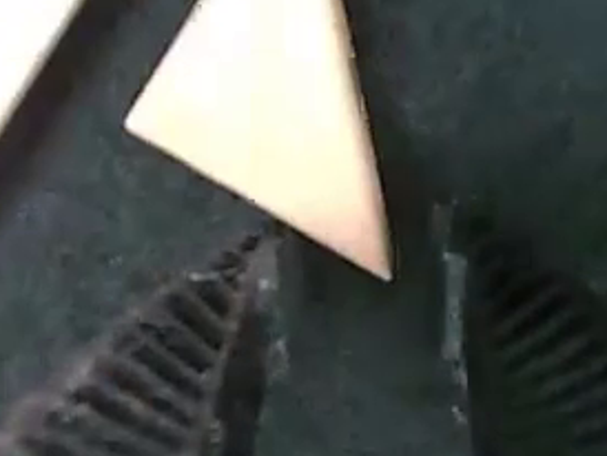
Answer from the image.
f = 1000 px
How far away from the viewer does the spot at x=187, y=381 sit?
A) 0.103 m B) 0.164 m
A
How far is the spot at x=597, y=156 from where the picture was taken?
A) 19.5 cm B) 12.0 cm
B
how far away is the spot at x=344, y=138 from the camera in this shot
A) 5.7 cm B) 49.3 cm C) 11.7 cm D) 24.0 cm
C
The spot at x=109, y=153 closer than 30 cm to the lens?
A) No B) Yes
B
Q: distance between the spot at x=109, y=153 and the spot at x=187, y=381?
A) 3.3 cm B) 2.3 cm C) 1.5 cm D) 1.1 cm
A
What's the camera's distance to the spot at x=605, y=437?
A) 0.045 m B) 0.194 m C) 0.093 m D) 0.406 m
C
